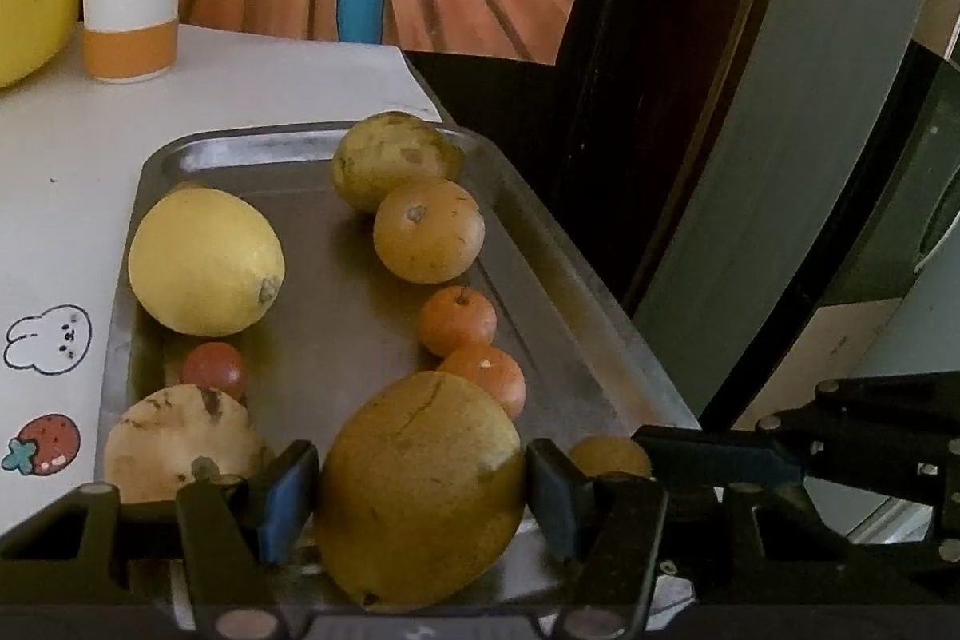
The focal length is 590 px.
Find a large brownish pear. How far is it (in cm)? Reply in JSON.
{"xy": [422, 486], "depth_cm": 13.1}
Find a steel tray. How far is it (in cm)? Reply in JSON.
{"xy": [574, 283], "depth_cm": 26.4}
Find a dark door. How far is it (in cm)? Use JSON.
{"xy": [670, 75], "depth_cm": 80.9}
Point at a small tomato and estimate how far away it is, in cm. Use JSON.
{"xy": [213, 368], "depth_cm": 19.3}
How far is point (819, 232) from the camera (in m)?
0.594
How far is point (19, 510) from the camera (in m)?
0.154
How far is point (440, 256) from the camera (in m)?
0.248
